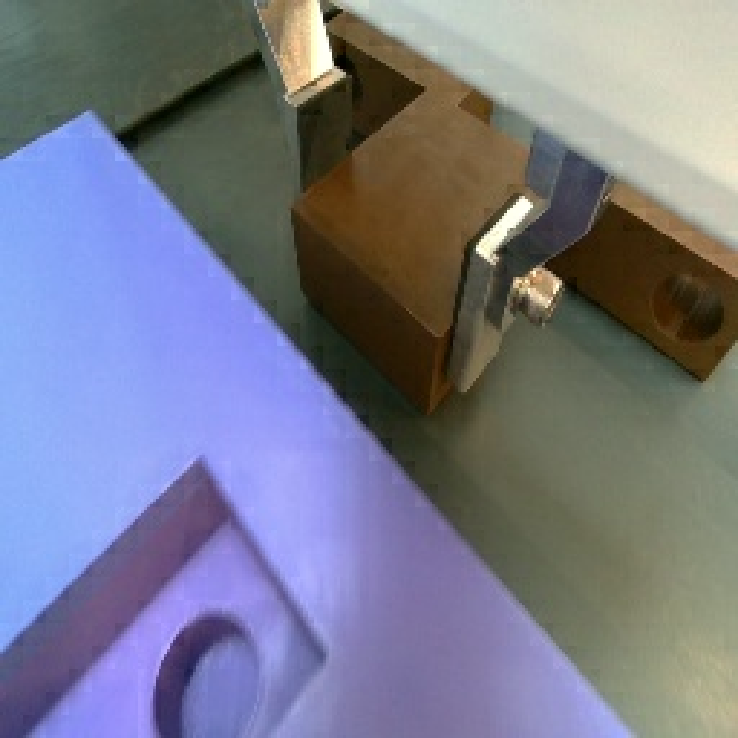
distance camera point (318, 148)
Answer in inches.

6.3 in

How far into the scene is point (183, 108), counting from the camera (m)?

0.234 m

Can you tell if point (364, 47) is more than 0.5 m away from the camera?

No

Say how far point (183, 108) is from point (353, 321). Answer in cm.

14.8 cm

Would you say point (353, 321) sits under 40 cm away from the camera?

Yes

